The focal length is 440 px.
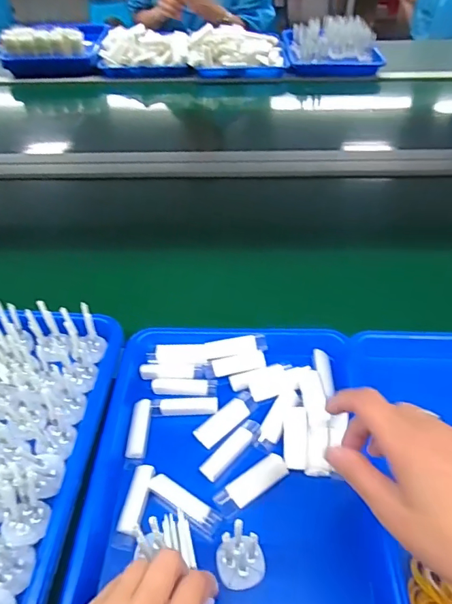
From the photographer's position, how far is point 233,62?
1156 mm

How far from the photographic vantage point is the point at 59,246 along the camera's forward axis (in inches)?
73.16

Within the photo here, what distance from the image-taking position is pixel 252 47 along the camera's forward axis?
1200 millimetres

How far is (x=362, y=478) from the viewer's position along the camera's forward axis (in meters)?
0.28

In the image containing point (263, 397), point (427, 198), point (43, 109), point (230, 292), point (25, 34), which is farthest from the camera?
point (230, 292)

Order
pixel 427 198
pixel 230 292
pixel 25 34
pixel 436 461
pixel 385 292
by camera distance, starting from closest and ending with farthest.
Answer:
pixel 436 461, pixel 25 34, pixel 385 292, pixel 427 198, pixel 230 292

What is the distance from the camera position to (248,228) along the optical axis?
202.3cm

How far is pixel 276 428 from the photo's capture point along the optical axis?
0.42 meters

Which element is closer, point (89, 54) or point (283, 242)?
point (89, 54)

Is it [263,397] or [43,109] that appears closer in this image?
[263,397]

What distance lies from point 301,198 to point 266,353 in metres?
1.63

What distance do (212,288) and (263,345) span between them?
1.62 metres

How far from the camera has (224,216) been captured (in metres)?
2.00

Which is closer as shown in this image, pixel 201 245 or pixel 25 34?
pixel 25 34

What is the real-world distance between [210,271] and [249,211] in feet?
1.11

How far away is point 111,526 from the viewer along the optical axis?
37.1 centimetres

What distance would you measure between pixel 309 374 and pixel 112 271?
168.8 cm

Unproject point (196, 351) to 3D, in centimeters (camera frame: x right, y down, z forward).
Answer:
(-3.3, 5.5, 48.6)

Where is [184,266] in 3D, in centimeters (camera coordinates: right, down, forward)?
(-19.2, -16.6, 204.4)

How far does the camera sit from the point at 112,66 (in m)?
1.16

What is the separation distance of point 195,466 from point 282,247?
1.68m

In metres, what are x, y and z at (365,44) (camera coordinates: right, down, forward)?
(0.389, -0.715, 1.222)

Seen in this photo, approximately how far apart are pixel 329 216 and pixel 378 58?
2.778ft
